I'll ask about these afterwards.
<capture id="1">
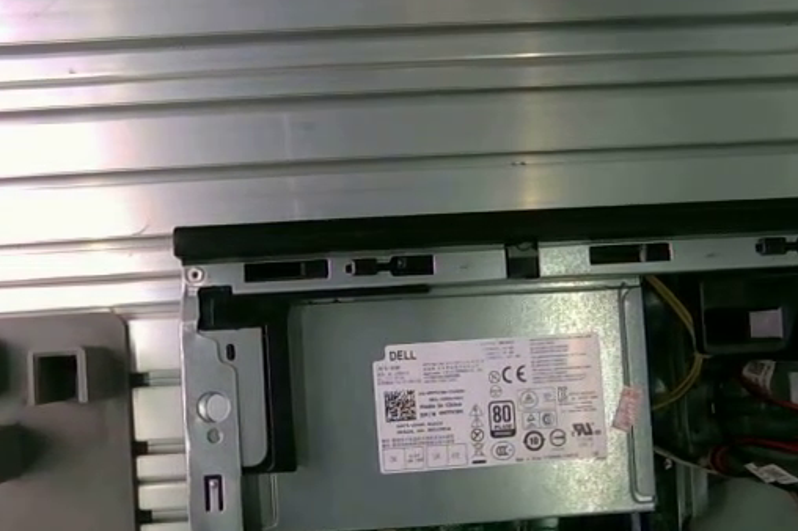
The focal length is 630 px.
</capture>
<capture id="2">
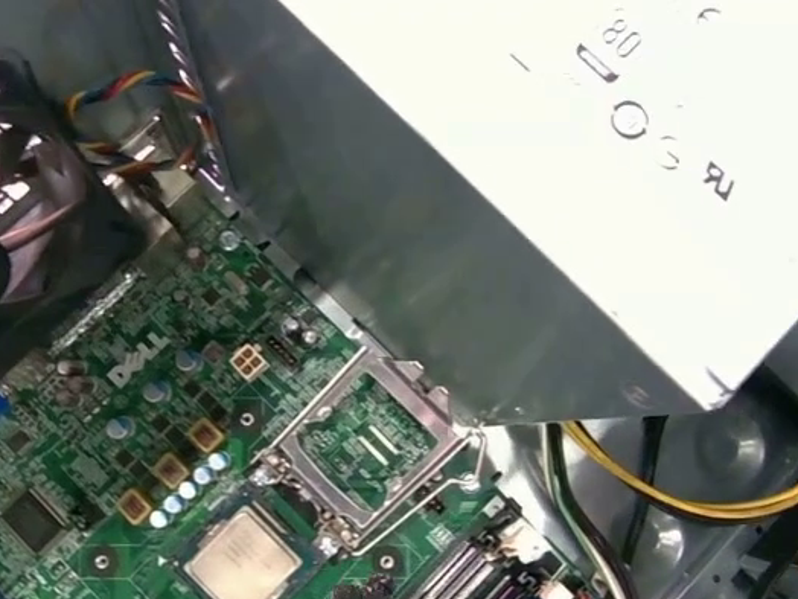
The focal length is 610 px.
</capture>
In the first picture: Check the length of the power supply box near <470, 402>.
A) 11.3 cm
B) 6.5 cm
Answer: A) 11.3 cm
